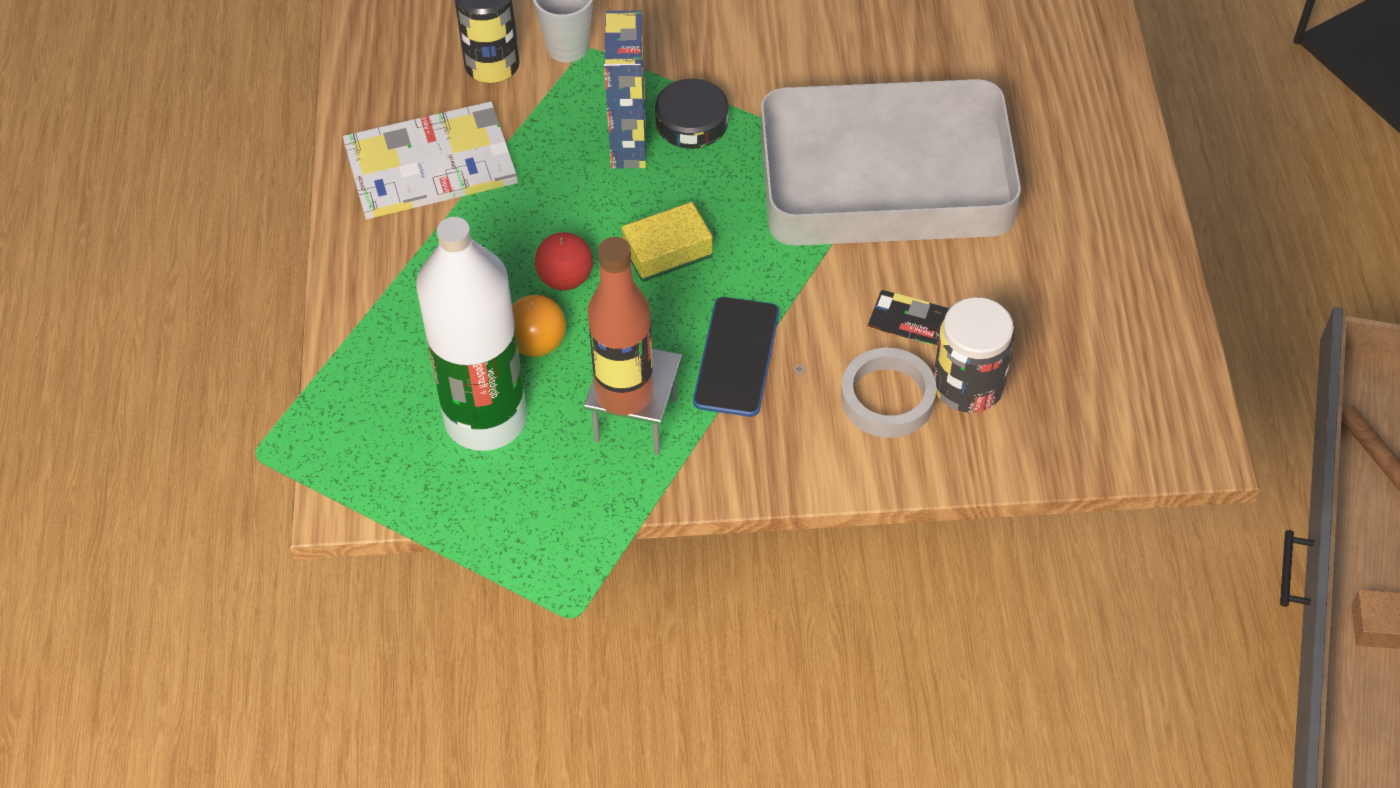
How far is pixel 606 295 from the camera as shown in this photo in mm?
1928

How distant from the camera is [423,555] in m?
2.852

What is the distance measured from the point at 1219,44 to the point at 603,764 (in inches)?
63.96

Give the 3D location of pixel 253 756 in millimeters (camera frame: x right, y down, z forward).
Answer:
(-587, 477, 2682)

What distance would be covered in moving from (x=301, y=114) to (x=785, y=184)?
126.3 centimetres

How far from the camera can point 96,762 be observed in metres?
2.679

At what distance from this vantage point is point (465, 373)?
6.611ft

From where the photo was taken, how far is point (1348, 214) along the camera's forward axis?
3184mm

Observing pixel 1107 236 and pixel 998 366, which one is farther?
pixel 1107 236

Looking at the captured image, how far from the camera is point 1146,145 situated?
2.363 metres

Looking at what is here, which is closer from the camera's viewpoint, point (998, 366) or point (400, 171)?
point (998, 366)

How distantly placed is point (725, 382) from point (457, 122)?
0.482 meters

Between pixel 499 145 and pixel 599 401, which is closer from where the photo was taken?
pixel 599 401

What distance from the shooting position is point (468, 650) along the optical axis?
9.079ft

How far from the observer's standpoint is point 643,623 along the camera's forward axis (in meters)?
2.788

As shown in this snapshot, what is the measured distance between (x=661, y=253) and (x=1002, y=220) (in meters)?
0.382

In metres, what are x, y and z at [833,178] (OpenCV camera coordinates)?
(0.153, -0.246, 2.332)

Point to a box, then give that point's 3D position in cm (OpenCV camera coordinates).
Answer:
[625, 88], at (-8.2, -33.5, 223.8)

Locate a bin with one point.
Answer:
(888, 162)
